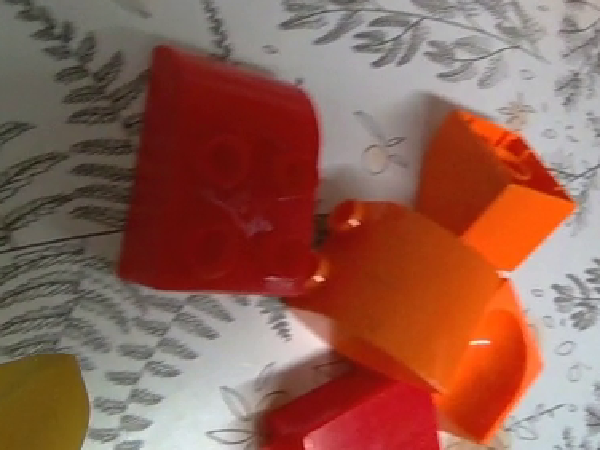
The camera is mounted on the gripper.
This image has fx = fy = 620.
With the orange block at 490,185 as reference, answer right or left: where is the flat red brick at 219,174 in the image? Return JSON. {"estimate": "left"}
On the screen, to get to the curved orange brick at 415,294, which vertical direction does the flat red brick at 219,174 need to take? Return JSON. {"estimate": "down"}
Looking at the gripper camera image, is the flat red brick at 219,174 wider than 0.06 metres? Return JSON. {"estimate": false}
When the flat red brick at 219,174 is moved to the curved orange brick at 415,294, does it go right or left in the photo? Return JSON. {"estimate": "right"}
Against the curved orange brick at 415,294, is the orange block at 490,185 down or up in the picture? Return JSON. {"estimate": "up"}
